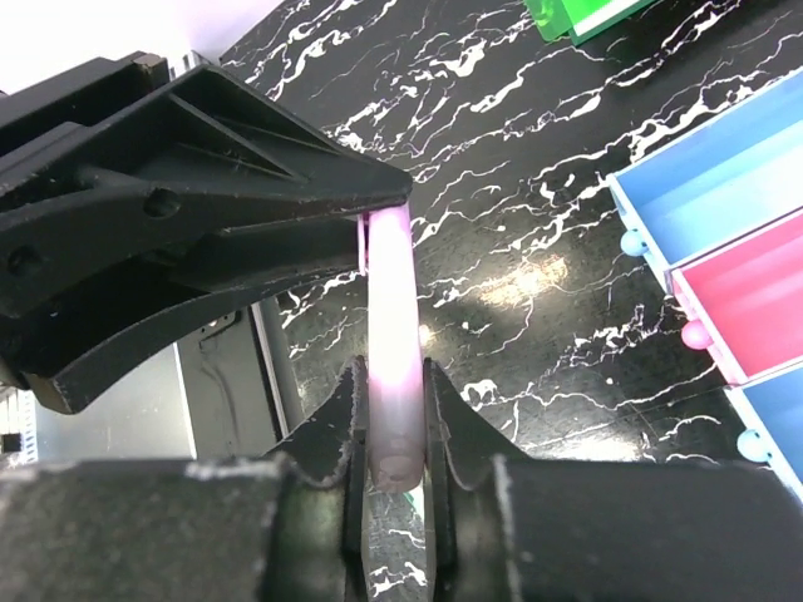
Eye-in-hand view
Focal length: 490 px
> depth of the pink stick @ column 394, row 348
around 124 millimetres
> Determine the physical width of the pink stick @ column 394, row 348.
around 13 millimetres
